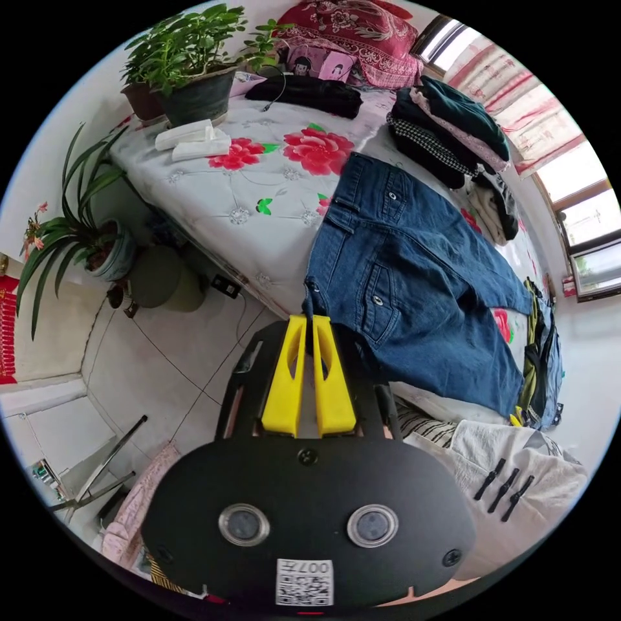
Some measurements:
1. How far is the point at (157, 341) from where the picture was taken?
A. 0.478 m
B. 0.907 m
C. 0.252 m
B
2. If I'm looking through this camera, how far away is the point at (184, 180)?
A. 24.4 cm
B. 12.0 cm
A
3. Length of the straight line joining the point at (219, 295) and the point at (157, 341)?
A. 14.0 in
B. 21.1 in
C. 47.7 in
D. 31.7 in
B
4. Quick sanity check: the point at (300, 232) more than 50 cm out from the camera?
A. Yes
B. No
B
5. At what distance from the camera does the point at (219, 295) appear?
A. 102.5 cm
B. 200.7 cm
A
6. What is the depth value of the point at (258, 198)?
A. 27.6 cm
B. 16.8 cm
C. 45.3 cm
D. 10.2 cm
A
